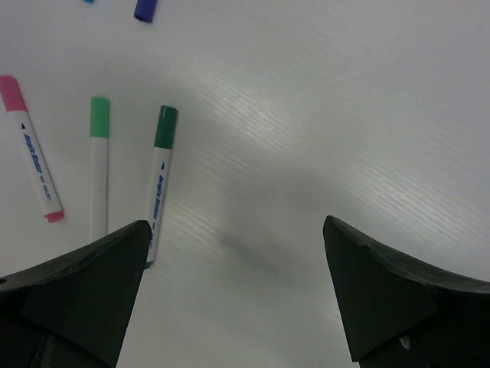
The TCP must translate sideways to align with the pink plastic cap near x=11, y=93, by 18 cm to the left.
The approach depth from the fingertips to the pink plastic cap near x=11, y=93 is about 13 cm.
